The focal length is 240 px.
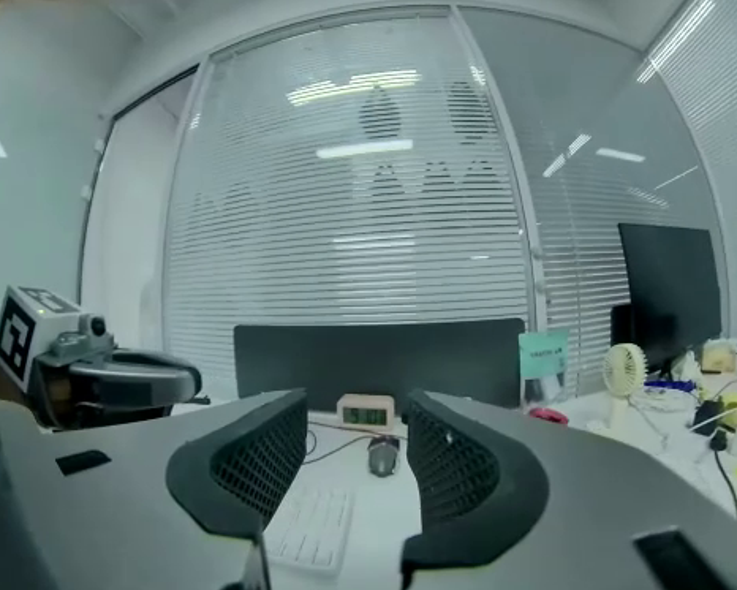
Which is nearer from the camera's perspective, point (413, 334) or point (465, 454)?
point (465, 454)

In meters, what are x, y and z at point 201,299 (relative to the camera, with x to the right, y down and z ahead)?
(-0.588, 0.025, 0.728)

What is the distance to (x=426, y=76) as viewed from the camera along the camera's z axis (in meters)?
0.682

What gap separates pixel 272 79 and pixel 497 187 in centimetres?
99.8

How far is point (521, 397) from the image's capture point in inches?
21.97

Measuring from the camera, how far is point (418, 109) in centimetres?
68.1

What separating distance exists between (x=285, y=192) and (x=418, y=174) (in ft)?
1.421

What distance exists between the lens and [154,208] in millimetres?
901

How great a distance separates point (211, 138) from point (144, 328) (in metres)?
0.990

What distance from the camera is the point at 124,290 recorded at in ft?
3.107

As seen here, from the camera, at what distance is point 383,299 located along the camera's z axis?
0.675 meters

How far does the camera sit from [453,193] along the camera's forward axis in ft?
2.171

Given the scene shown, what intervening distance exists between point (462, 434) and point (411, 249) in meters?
0.627

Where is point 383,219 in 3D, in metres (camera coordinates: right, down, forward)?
(0.046, -0.223, 0.681)

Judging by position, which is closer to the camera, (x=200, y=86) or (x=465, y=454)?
(x=465, y=454)

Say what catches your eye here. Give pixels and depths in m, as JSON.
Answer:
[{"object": "mouse", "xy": [383, 457], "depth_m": 0.396}]

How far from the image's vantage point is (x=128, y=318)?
0.950 m

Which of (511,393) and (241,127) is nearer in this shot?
(511,393)
